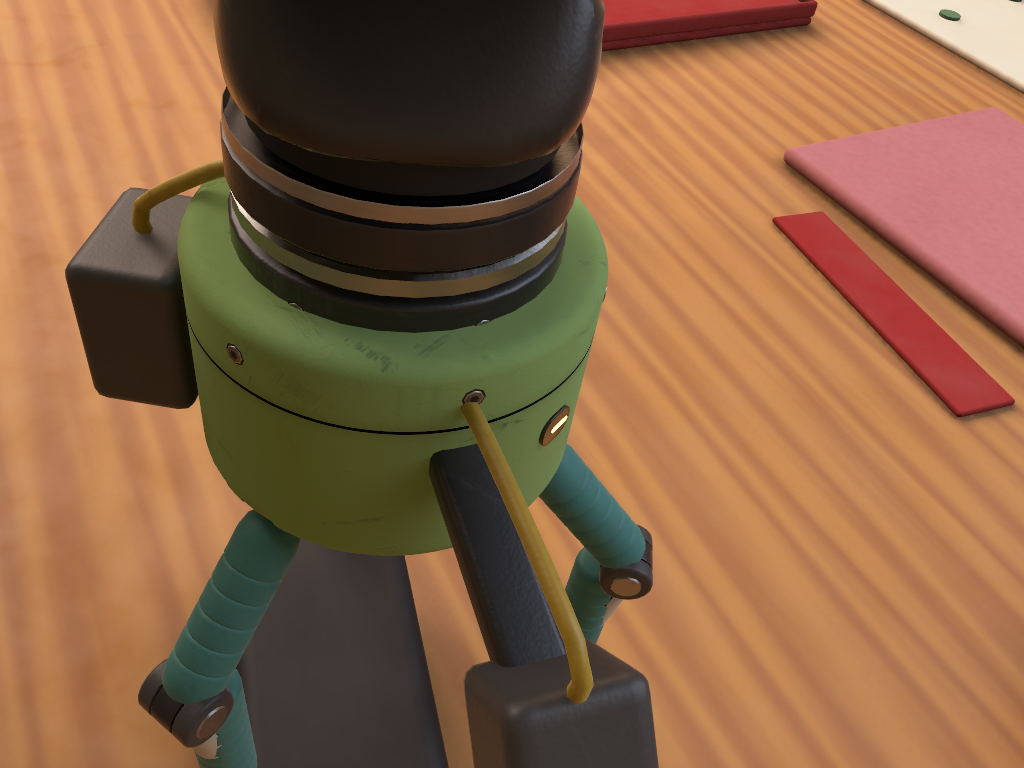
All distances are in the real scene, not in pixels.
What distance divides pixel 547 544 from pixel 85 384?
0.724 feet

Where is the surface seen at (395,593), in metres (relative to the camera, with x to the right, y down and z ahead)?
(-0.038, 0.069, 0.301)

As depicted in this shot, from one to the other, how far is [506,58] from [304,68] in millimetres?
28

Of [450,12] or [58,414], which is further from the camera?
[58,414]

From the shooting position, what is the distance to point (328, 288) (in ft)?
0.500

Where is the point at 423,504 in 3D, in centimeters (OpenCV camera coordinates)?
(-1.7, 2.3, 17.4)

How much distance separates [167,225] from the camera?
18.7 centimetres

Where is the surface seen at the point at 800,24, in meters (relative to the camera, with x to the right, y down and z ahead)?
(0.261, -0.325, 0.829)

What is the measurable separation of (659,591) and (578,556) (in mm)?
140

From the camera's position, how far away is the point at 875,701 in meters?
0.351

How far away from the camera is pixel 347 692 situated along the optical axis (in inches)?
10.80

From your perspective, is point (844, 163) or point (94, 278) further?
point (844, 163)

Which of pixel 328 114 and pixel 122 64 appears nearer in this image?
pixel 328 114

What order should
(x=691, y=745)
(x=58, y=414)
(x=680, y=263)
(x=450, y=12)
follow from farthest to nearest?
(x=680, y=263) → (x=58, y=414) → (x=691, y=745) → (x=450, y=12)

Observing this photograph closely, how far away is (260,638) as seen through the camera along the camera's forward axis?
0.283 m

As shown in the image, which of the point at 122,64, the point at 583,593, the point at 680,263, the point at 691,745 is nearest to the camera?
the point at 583,593

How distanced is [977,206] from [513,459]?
1.810ft

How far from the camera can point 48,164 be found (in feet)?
1.747

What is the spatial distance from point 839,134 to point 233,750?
0.628 meters

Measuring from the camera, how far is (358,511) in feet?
0.569

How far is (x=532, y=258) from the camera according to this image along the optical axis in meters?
0.159

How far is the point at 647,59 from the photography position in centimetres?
74.1

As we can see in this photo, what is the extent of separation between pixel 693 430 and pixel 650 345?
0.061 m
